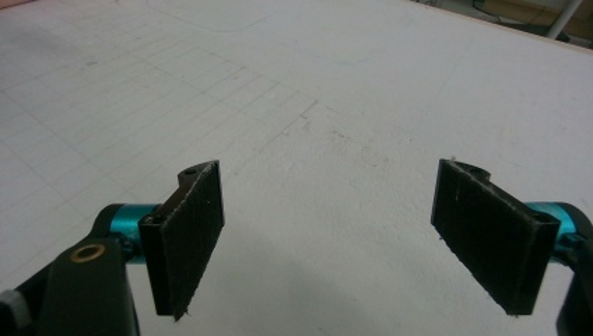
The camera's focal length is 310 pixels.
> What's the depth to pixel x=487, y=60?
Approximately 12in.
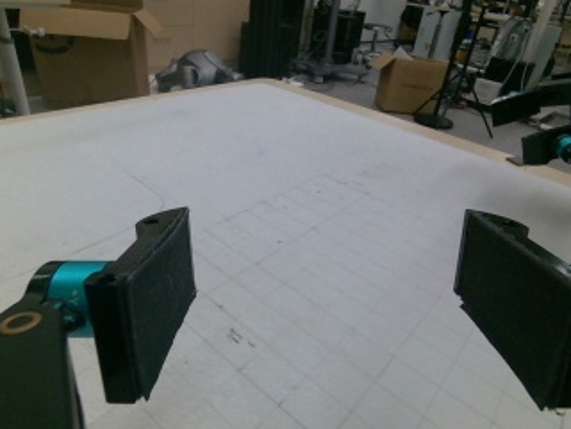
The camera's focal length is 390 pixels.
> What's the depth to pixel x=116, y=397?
Approximately 3in.
